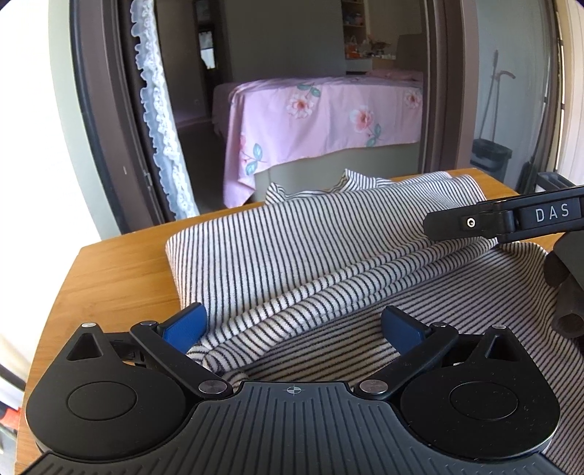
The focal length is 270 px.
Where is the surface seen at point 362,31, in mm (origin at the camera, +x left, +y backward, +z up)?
(-898, -2690, 2698)

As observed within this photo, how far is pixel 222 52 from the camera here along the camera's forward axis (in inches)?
104.29

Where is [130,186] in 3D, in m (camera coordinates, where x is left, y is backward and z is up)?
(0.291, -0.425, 0.098)

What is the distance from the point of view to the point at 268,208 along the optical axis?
0.215m

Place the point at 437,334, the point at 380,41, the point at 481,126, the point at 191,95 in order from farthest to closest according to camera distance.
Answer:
1. the point at 191,95
2. the point at 380,41
3. the point at 481,126
4. the point at 437,334

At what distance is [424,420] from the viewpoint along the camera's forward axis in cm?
4.5

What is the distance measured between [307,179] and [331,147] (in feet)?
0.619

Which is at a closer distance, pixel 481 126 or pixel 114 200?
pixel 114 200

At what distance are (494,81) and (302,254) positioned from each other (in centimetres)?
153.7

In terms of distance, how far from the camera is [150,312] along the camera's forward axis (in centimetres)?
18.5

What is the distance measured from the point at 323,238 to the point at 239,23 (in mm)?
3246

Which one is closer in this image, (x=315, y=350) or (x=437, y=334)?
(x=437, y=334)

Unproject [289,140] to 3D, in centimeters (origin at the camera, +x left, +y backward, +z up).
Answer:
(1.3, -108.2, 41.2)

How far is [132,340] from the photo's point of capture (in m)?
0.080

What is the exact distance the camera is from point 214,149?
2155 mm

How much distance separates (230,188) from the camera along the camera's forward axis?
46.14 inches

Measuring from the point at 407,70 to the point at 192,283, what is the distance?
2.844m

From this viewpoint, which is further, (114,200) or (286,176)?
(286,176)

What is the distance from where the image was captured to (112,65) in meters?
0.316

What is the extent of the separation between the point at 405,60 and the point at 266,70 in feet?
5.102

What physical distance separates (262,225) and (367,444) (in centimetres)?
17.4

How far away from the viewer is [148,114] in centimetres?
54.4

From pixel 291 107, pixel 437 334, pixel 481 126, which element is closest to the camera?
pixel 437 334
